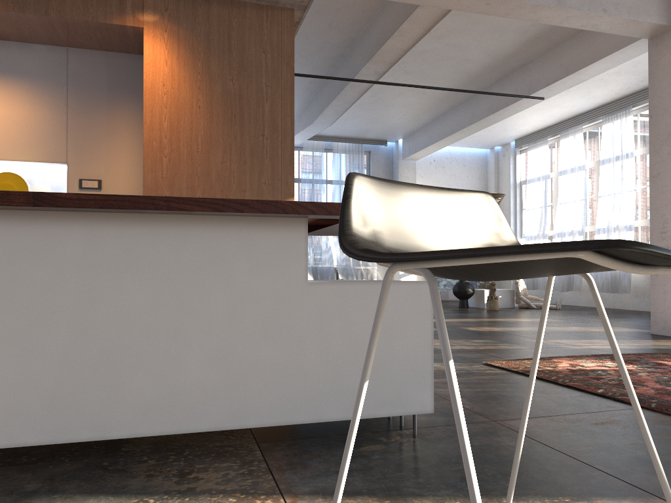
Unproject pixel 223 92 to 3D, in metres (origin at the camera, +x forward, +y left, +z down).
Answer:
(4.25, 1.00, -1.26)

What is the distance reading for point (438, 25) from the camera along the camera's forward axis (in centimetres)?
767

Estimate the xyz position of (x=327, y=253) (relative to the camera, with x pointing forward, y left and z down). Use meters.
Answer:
(13.50, 0.77, -0.24)

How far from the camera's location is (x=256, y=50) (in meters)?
4.33

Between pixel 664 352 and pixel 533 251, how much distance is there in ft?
17.3

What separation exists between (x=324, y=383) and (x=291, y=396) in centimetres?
14

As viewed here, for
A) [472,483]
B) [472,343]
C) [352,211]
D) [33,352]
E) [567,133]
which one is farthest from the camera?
[567,133]

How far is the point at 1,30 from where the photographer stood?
13.6 feet

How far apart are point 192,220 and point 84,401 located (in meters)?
0.74

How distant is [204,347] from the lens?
215 centimetres

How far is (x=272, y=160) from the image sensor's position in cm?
435

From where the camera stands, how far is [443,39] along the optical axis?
8116mm

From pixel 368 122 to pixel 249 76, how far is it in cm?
845

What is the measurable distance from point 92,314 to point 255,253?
0.61 m

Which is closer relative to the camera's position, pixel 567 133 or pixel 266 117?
pixel 266 117

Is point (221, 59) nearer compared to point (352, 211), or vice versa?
point (352, 211)

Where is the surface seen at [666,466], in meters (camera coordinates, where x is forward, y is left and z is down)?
(2.07, -1.09, 0.72)

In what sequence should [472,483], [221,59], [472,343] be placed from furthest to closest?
[472,343]
[221,59]
[472,483]

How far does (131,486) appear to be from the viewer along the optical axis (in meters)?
1.89

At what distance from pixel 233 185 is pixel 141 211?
226 centimetres

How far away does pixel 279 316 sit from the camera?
224 centimetres

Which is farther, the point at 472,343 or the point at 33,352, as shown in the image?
the point at 472,343

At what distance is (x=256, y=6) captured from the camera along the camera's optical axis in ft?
14.2
